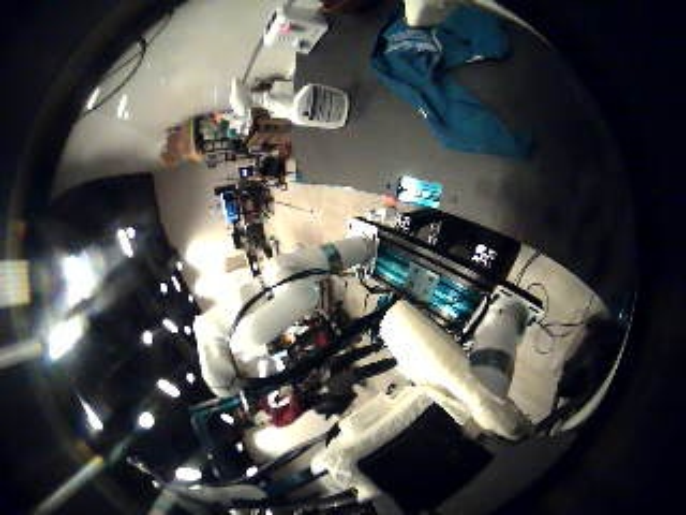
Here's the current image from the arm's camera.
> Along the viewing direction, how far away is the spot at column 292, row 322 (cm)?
32.4 cm.
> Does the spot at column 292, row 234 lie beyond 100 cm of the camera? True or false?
True.
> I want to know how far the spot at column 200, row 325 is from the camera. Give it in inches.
12.0 in.
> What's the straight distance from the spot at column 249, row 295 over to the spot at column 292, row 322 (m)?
0.117 m.
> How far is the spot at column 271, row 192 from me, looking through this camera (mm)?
3611 mm.
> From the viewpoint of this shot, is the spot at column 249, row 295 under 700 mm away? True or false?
True.
